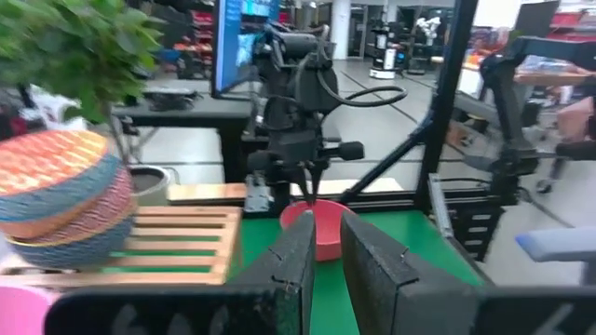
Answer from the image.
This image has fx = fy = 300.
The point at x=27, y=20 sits 36.1 cm from the camera.
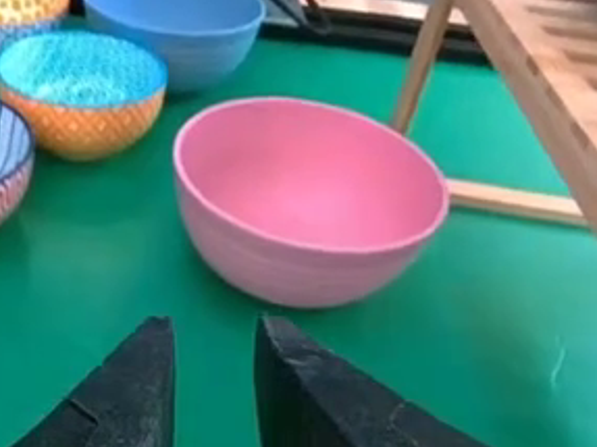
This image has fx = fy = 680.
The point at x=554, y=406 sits 37.9 cm from the camera.
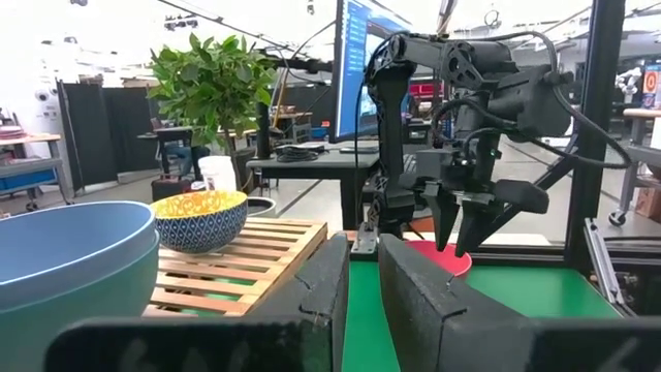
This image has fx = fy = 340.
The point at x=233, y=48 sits 55.5 cm from the camera.
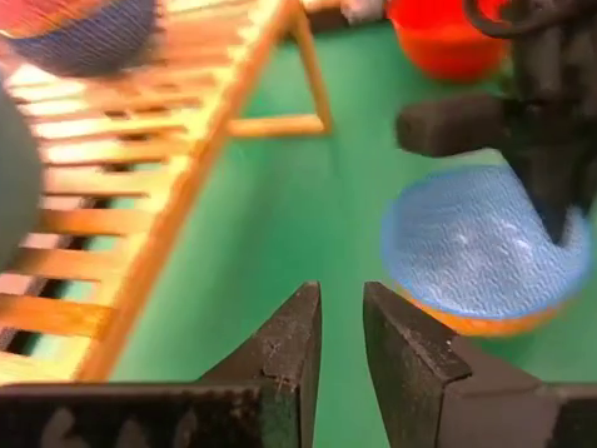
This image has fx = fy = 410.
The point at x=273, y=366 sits 6.2 cm from the camera.
